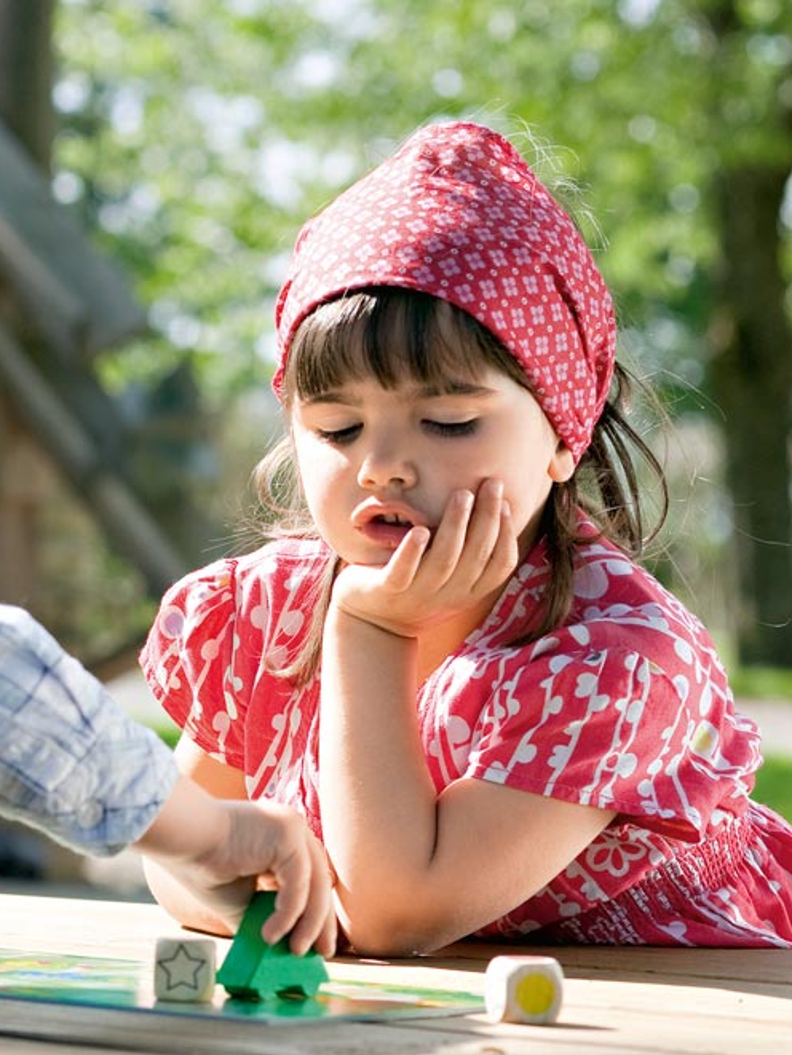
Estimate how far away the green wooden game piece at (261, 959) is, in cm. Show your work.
Edge pixels: (216, 973), (328, 974)
True span ≈ 9.8 cm
Apparent span = √((328 - 216)² + (974 - 973)²) = 112 px
Focal length ≈ 2370 px
Distance = focal length · true span / apparent span = 2370 · 9.8 / 112 = 207.4 cm
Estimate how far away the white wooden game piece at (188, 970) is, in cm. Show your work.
Edge pixels: (185, 935), (185, 1005)
True span ≈ 6.1 cm
Apparent span = 1005 - 935 = 70 px
Distance = focal length · true span / apparent span = 2370 · 6.1 / 70 = 206.5 cm
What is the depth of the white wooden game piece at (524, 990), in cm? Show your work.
Edge pixels: (484, 991), (563, 991)
True span ≈ 6.7 cm
Apparent span = 563 - 484 = 79 px
Distance = focal length · true span / apparent span = 2370 · 6.7 / 79 = 201.0 cm
